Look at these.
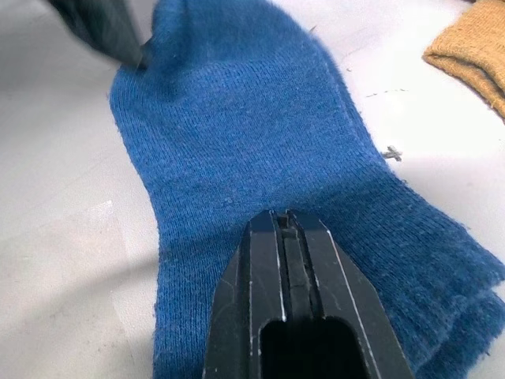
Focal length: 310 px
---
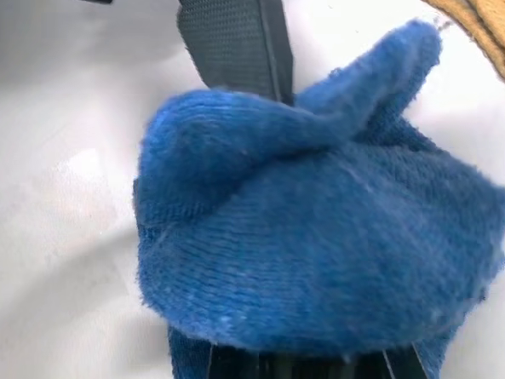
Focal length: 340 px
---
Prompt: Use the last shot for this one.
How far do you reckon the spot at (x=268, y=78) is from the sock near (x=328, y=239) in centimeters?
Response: 3.5

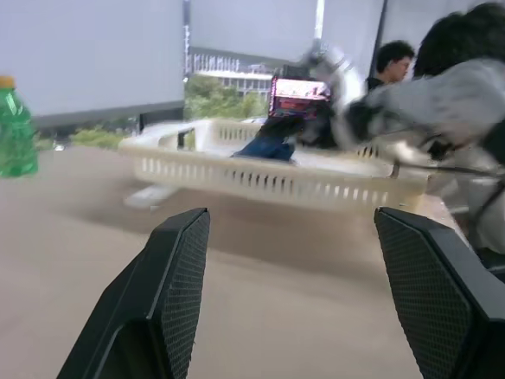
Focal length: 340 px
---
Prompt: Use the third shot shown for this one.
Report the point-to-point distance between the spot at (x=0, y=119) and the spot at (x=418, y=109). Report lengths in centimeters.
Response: 57.5

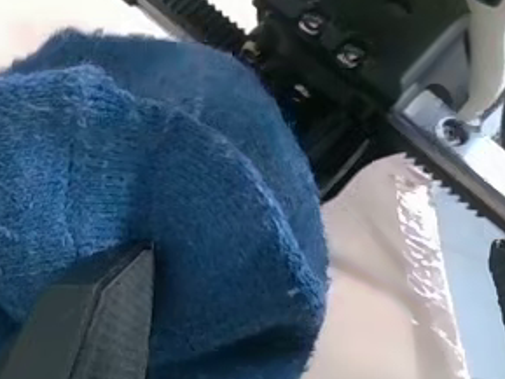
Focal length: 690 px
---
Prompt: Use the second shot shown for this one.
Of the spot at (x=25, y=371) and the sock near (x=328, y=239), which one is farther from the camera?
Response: spot at (x=25, y=371)

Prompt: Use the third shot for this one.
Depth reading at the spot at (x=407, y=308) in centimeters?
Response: 8.0

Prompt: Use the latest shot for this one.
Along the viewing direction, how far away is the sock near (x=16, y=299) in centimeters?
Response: 9.4

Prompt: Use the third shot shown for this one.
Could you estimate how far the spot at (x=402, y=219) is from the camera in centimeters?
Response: 8.3

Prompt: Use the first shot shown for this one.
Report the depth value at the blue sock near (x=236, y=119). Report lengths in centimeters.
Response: 11.3

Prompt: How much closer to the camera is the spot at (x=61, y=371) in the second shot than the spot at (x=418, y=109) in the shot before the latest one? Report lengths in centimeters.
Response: 23.2

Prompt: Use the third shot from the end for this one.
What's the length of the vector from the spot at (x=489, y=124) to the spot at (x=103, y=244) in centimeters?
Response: 14.4

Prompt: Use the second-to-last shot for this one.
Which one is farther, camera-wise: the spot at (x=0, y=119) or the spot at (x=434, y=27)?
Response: spot at (x=0, y=119)

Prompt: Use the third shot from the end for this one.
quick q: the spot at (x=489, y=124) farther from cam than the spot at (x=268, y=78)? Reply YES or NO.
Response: YES

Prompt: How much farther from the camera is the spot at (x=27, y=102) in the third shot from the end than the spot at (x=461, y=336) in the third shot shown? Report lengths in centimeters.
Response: 8.1

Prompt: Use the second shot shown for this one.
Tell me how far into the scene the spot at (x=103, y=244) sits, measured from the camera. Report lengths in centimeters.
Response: 11.3

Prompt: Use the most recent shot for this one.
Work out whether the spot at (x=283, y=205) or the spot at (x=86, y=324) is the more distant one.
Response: spot at (x=283, y=205)

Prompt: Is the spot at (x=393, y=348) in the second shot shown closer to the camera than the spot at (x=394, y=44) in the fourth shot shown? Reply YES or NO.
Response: YES

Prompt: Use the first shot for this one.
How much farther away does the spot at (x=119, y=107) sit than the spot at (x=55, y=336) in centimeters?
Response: 2.2

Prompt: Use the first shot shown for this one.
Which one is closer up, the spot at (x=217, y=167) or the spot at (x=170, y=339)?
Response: spot at (x=170, y=339)

